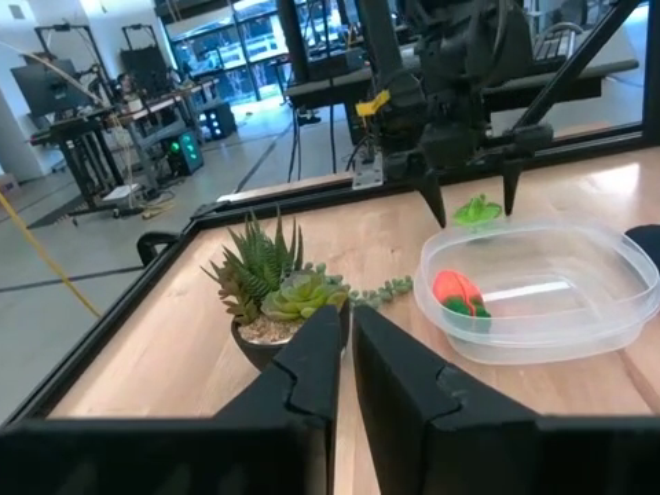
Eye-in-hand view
[request] How far does the camera sit from point (149, 359)?
A. 21 cm
B. 46 cm
C. 31 cm
D. 68 cm
[reply] B
[request] Where along the depth axis is point (319, 74), counting from the camera?
A. 174 cm
B. 49 cm
C. 74 cm
D. 114 cm
[reply] D
[request] Quick one: point (535, 425) or point (316, 110), which is farther out from the camera?
A. point (535, 425)
B. point (316, 110)
[reply] B
[request] Please tell me the depth of point (187, 128) as seen from the camera.
A. 274 cm
B. 1180 cm
C. 445 cm
D. 725 cm
[reply] C
[request] Along the viewing direction, how far away is point (6, 129)?
A. 246 cm
B. 504 cm
[reply] B
[request] What's the straight distance from point (187, 128) over to point (6, 129)?
A. 413 cm
B. 692 cm
C. 1161 cm
D. 246 cm
[reply] D
[request] Estimate the distance between the camera and point (132, 305).
A. 181 cm
B. 101 cm
C. 57 cm
D. 323 cm
[reply] C
